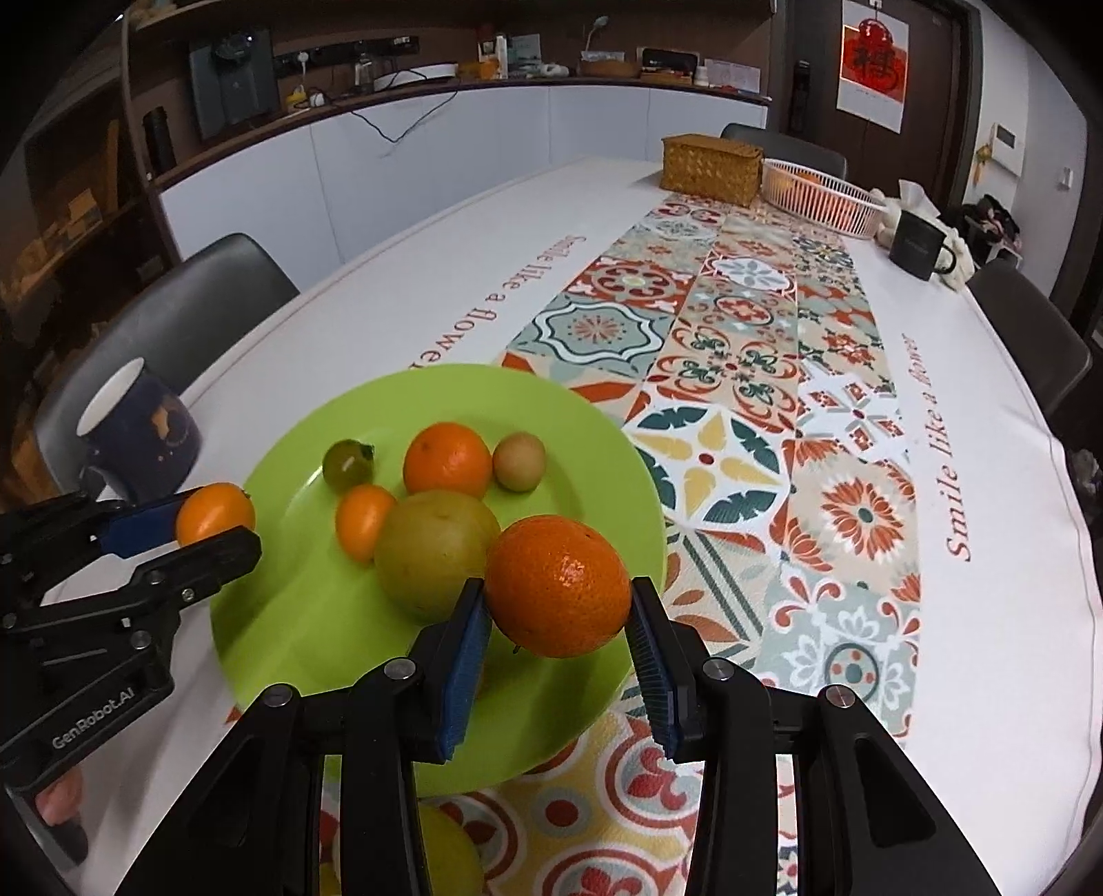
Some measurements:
Working leftmost-first in the camera view, which should be grasped before the other, the smaller orange at x=214, y=511 or the small brownish fruit at x=518, y=460? The smaller orange.
Suppose the large orange at x=558, y=584 and the smaller orange at x=214, y=511 swapped spots. In the image, which side of the large orange at x=558, y=584 would the smaller orange at x=214, y=511 then be on: right or left? Right.
If I poke the left side of the green tomato at x=347, y=464, as seen in the image, does it move closer to the small brownish fruit at x=518, y=460? Yes.
If a sensor reports each object's distance from the lens in meters, which reading would be higher, the large orange at x=558, y=584 or the green tomato at x=347, y=464? The green tomato.
